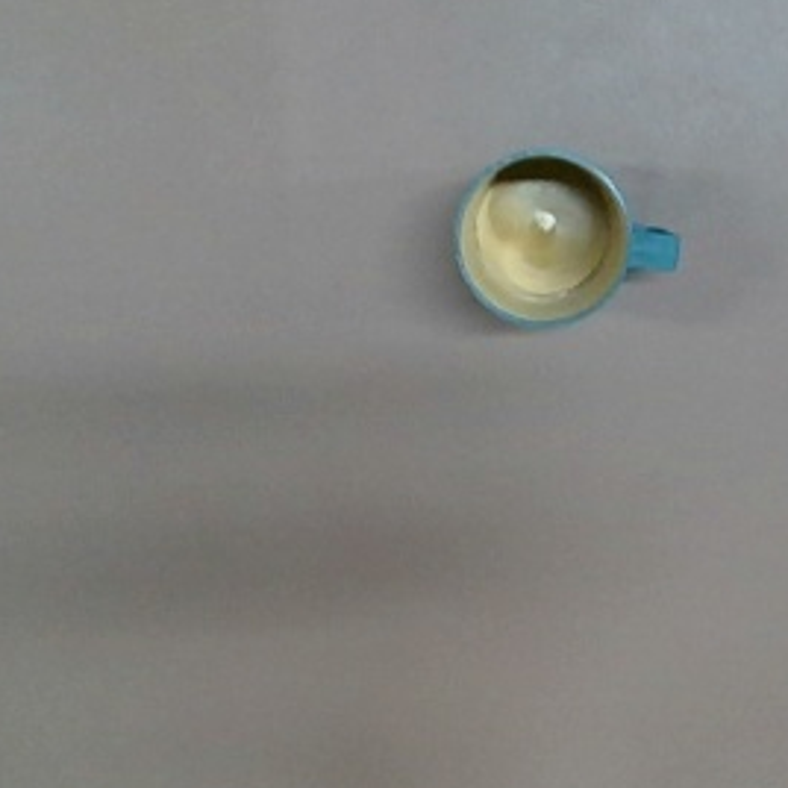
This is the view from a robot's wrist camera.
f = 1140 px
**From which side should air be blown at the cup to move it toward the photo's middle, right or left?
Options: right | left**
right

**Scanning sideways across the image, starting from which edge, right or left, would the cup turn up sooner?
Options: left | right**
right

